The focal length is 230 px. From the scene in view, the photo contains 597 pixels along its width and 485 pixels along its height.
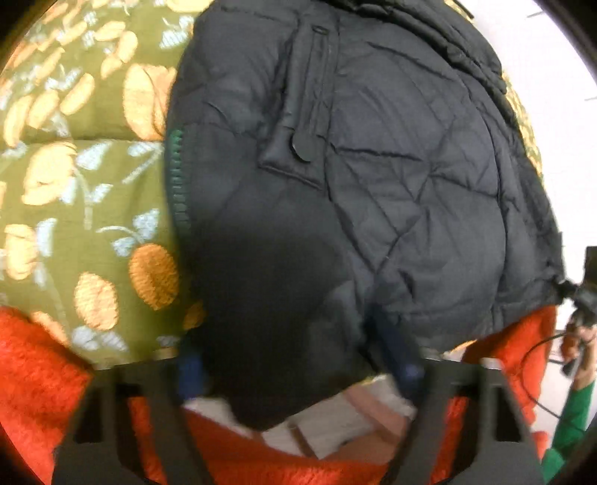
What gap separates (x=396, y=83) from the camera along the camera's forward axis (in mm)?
113

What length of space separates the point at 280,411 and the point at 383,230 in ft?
0.306

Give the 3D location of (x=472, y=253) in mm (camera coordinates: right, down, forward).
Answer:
(114, 3, 117)

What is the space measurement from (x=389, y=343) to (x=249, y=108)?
113 mm

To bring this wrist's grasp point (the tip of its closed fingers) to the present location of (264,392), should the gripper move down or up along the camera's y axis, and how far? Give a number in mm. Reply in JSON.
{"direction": "down", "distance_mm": 22}

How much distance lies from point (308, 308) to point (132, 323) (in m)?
0.088

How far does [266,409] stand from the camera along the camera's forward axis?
8.0 centimetres

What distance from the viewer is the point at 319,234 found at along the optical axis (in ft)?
0.297

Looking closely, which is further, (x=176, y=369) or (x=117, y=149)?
(x=117, y=149)

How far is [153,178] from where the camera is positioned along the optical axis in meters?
0.093

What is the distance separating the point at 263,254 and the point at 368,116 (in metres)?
0.091

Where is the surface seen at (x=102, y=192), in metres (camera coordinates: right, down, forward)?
(-0.097, -0.029, 0.083)

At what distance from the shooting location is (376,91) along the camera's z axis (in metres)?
0.105

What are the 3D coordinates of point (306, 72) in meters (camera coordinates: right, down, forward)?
(0.005, -0.091, 0.094)

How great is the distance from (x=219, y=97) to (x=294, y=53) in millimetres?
50

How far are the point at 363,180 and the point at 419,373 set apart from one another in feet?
0.277

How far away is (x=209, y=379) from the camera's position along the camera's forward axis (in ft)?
0.247

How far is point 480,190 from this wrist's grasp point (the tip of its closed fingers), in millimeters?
166

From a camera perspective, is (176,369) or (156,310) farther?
(156,310)

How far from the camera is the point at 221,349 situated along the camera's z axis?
0.079 m

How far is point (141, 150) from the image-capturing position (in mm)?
91

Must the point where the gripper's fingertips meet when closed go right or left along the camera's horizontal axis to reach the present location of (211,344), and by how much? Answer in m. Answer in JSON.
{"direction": "left", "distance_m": 0.032}

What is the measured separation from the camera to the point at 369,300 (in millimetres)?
100

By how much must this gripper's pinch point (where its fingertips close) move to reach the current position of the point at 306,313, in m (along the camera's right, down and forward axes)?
(0.004, -0.011, -0.047)

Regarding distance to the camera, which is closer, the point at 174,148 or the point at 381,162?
the point at 174,148
